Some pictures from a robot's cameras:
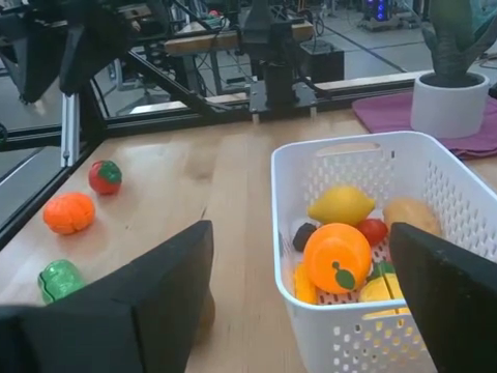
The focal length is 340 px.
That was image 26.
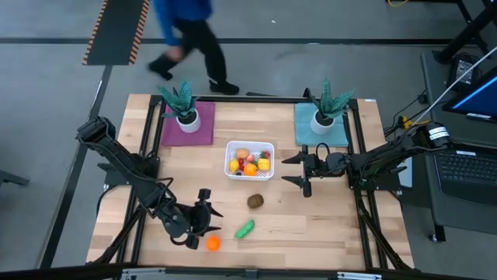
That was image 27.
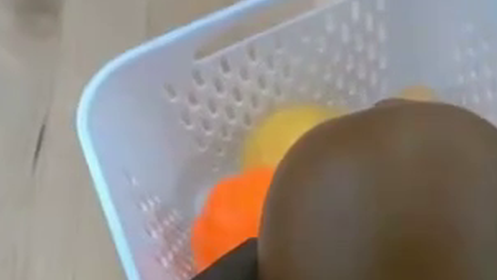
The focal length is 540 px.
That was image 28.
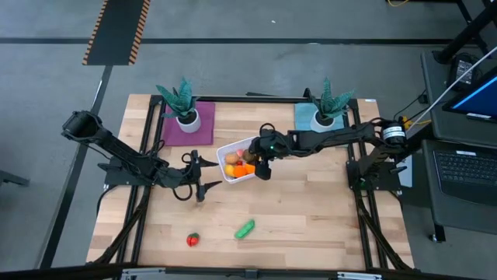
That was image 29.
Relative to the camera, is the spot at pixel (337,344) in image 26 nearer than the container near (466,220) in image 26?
yes
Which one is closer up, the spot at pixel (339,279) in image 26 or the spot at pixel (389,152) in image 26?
spot at pixel (339,279) in image 26
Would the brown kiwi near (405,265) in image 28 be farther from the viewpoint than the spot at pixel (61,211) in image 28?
no
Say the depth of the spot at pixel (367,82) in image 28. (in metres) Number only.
0.235
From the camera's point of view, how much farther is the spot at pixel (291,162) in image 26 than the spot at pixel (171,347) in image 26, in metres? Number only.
0.256
